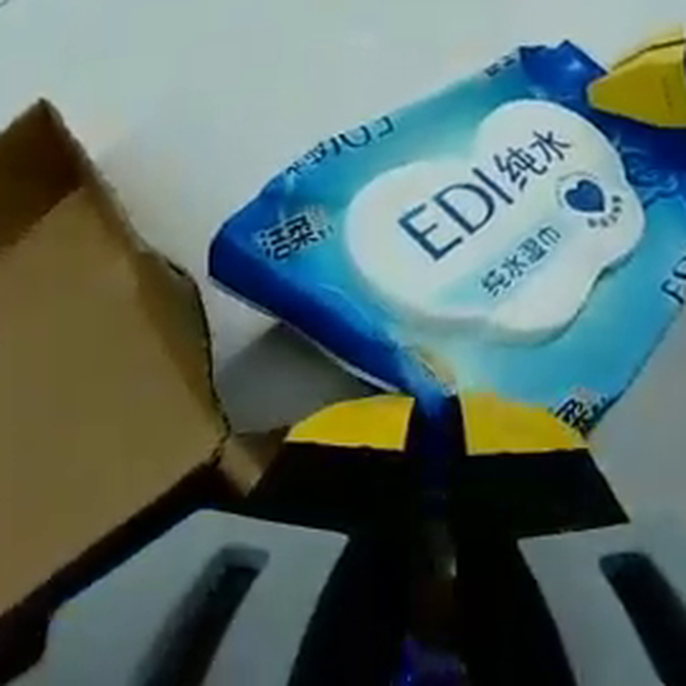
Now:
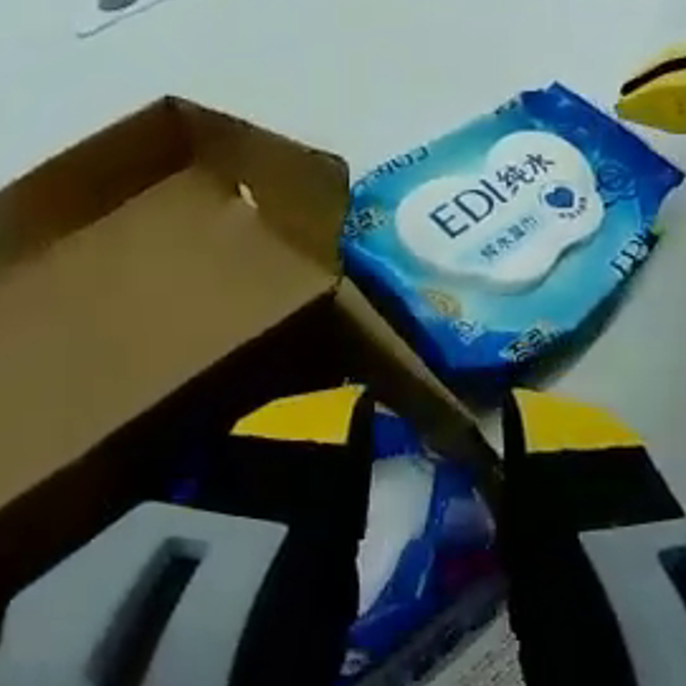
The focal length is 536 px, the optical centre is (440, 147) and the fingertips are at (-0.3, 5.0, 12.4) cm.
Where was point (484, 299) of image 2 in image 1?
[486, 355]
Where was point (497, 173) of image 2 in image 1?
[495, 159]
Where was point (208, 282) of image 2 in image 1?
[105, 388]
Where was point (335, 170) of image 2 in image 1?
[180, 286]
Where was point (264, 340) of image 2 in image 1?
[157, 506]
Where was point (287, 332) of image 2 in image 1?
[175, 500]
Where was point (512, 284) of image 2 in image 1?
[530, 331]
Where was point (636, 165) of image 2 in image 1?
[664, 153]
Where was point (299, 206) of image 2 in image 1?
[171, 316]
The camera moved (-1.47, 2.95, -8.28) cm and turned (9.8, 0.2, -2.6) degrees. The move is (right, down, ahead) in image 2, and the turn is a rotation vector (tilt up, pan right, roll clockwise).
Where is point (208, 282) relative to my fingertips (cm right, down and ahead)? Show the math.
In image 1: (105, 388)
Lens distortion: too large to triangulate
Depth by eye ≈ 17.4 cm
Right of the camera ≈ -8.3 cm
Down from the camera ≈ 4.8 cm
From the fingertips = (right, down, depth) − fingertips = (-8.3, 4.8, 17.4) − (-0.3, 5.0, 12.4) = (-8.0, -0.2, 5.0) cm
Would closing now pinch that exact spot? no
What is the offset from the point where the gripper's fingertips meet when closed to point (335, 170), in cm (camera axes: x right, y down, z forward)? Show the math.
In image 1: (180, 286)
Lens distortion: large, but it mostly cancels out here
Without the rotation = (180, 286) rotated by (-9.8, -0.2, 2.6) degrees = (153, 377)
Parallax in y = 377 − 170 = 207 px
Pixels from centre = 377 − 147 = 230 px
Depth = (focal length × move down − pixels from centre × move ahead) / parallax = (536 × 2.95 − 230 × (-8.28)) / 207 = (1581.2 − (-1904.4)) / 207 = 3485.6 / 207 = 16.8 cm
Right of the camera = (x − centre x) × depth / focal length = (335 − 440) × 16.8 / 536 = -3.3 cm
Down from the camera = (y − centre y) × depth / focal length = (170 − 147) × 16.8 / 536 = 0.7 cm
From the fingertips = (right, down, depth) − fingertips = (-3.3, 0.7, 16.8) − (-0.3, 5.0, 12.4) = (-3.0, -4.3, 4.4) cm
Would closing now pinch that exact spot? no
